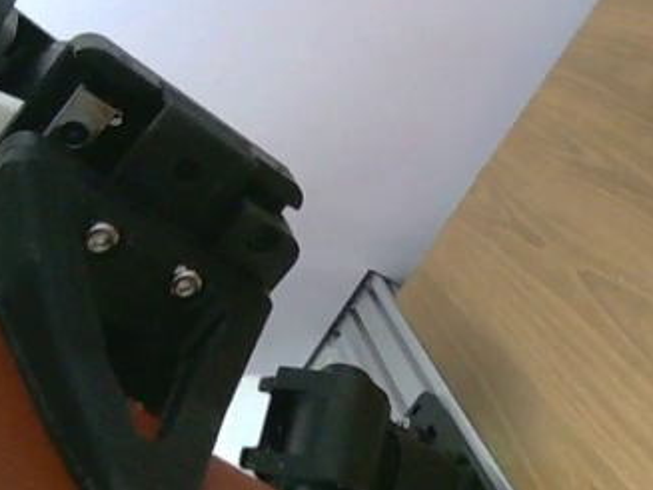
Could you tell me how far apart the point at (30, 257) and the point at (580, 329) really are (meters)? Use a full sentence.
Answer:
In the real scene, the point at (30, 257) and the point at (580, 329) are separated by 0.411 meters, point to point.
Between the point at (410, 219) and the point at (558, 283), which is further from where the shot was taken? Use a full sentence.
Answer:
Ranking the point at (558, 283) and the point at (410, 219) by depth, the farther comes out as the point at (410, 219).
What's the spatial distance between the point at (558, 283) and the point at (74, 241) (meters)? Use a full sentence.
Answer:
The point at (74, 241) lies at a distance from the point at (558, 283) of about 0.432 meters.
Check whether the point at (580, 329) lies at a greater depth than the point at (74, 241). Return a boolean.
Answer:
true
Camera-to-point at (90, 223) range (meters)? Use a full sentence.
Answer:
From where the picture was taken, the point at (90, 223) is about 0.173 meters away.
What's the depth of the point at (646, 175) in this frame (meters)? Use a full sentence.
Answer:
Along the camera's viewing axis, the point at (646, 175) is 0.510 meters out.
